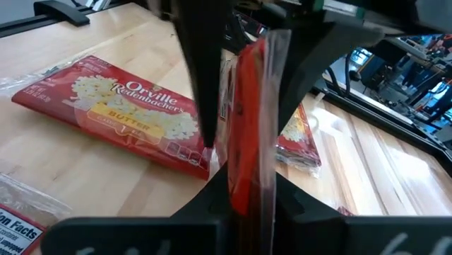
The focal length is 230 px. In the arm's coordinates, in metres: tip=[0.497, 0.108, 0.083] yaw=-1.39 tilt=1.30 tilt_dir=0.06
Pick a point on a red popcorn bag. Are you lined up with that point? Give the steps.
Red popcorn bag: at (88, 94)
Where the gripper would land if lowered vertically: (188, 248)
Offset right in the image ≈ -0.112 m
Offset up in the image ≈ 0.099 m
Image right, in the arm's axes = (cos(yaw), sin(yaw)) = (cos(-1.39), sin(-1.39)) = (0.180, -0.984)
Image up, in the arm's axes = (-sin(yaw), cos(yaw)) = (0.984, 0.180)
Move = offset right × image right + offset up × image up = -0.112 × (0.180, -0.984) + 0.099 × (0.984, 0.180) = (0.077, 0.128) m
Target = tip + move = (0.497, 0.108) + (0.077, 0.128) = (0.574, 0.236) m
Distance to move = √(0.077² + 0.128²) = 0.149 m
Lined up (within 0.02 m)? 0.149 ≥ 0.02, so no
